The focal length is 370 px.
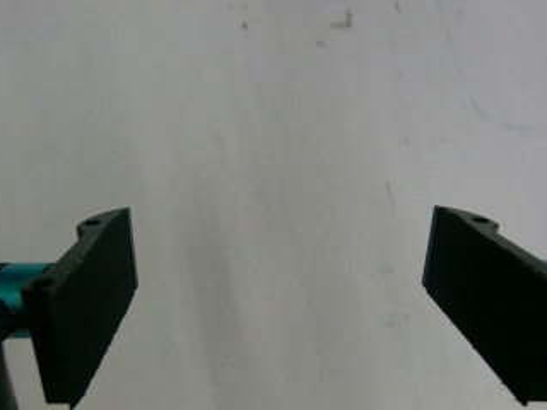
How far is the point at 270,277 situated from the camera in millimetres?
189

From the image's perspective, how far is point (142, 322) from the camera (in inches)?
6.89

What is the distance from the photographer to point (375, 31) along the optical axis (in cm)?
21.2

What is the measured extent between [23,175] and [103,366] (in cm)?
10.0

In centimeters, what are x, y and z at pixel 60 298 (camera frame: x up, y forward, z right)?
(-1.6, 6.0, -3.6)

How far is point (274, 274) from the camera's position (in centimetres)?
19.0

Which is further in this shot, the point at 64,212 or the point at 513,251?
the point at 64,212

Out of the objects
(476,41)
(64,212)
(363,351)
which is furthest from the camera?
(476,41)

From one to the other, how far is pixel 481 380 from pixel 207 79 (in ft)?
0.708

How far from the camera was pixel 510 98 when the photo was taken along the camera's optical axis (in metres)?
0.226

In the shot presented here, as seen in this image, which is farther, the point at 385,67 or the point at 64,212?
the point at 385,67

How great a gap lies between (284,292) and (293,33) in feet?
0.454

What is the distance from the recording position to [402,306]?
203 mm

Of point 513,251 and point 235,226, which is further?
point 235,226

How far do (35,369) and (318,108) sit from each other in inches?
7.52

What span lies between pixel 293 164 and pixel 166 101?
73 mm

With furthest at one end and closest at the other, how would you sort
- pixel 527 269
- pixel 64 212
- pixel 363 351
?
1. pixel 363 351
2. pixel 64 212
3. pixel 527 269

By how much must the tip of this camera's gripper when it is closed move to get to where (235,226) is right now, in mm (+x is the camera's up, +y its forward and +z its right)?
(-4, 75, -18)

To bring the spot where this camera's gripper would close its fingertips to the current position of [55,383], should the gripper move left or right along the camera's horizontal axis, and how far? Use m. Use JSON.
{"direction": "left", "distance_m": 0.036}

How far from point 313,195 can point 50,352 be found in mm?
153

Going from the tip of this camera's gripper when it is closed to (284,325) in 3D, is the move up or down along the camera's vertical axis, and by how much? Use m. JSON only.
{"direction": "down", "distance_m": 0.054}

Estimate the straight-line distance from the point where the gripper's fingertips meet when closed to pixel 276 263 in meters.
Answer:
0.081

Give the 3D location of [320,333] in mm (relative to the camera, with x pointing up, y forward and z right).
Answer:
(-66, 192, 24)

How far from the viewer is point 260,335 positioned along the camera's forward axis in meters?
0.186

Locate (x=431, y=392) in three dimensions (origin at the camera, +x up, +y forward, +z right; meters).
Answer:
(-0.098, 0.202, 0.082)

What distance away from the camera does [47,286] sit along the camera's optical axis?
62 millimetres

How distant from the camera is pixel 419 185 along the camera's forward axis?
21.0cm
